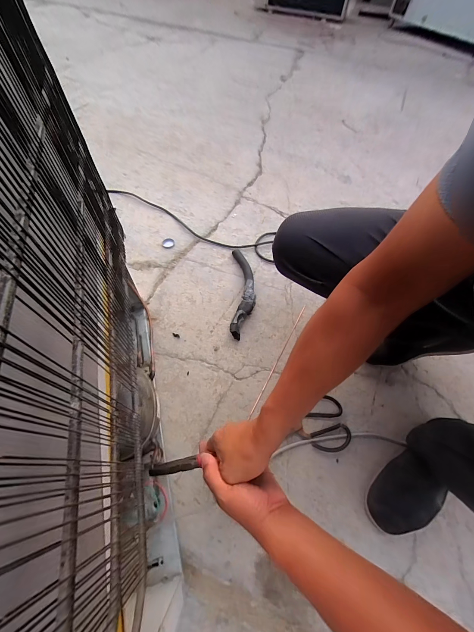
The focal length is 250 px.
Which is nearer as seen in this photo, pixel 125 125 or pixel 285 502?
pixel 285 502

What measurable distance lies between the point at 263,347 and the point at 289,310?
14.2 cm

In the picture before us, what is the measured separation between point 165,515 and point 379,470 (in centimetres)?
42.8

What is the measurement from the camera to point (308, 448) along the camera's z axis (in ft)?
1.757

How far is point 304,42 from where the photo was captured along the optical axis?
5.874 feet

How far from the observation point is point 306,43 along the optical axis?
176.9 centimetres

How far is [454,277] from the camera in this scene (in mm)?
242

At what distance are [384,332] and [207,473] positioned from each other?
1.010 feet

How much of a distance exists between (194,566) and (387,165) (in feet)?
4.982

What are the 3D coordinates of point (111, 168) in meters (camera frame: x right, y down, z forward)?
(-0.499, -0.587, 1.010)

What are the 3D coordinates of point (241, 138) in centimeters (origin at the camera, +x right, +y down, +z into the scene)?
(2.3, -83.5, 119.0)

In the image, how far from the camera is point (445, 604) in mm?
440

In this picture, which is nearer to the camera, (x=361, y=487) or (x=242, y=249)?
(x=361, y=487)

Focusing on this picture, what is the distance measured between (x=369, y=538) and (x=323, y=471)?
125mm

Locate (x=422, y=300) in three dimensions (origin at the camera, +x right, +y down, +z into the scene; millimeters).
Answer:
(196, -17, 266)

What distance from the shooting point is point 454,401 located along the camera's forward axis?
0.617 meters

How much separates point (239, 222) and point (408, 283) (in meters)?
0.724

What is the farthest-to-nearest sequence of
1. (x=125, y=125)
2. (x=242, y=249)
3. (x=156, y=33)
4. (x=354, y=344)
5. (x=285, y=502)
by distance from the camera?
(x=156, y=33), (x=125, y=125), (x=242, y=249), (x=285, y=502), (x=354, y=344)

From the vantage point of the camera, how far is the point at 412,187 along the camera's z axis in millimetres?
1086

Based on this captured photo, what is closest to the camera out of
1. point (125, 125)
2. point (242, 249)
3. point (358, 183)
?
point (242, 249)

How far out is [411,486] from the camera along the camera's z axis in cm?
46.8

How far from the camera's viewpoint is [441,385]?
2.081ft

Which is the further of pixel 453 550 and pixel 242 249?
pixel 242 249
